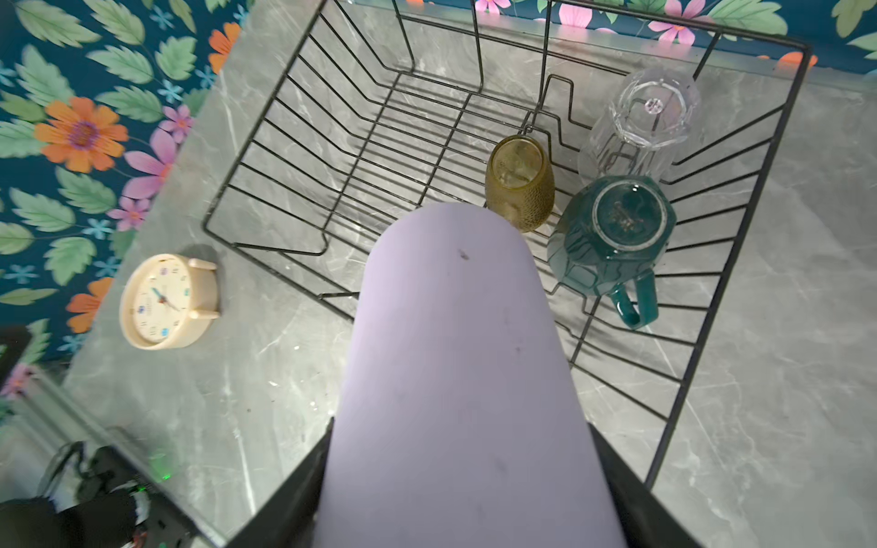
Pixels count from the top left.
- Do you know how wide the small cream clock is? Round it. Tell me briefly.
- Close to 0.13 m.
- Please report the distance between the lens and the dark green mug. Round it. Tell me briefly.
- Maybe 0.21 m.
- Straight-line distance, the small cream clock at (169, 313) to the dark green mug at (607, 242)? Round it. Answer in a sentence.
- They're about 0.55 m apart.
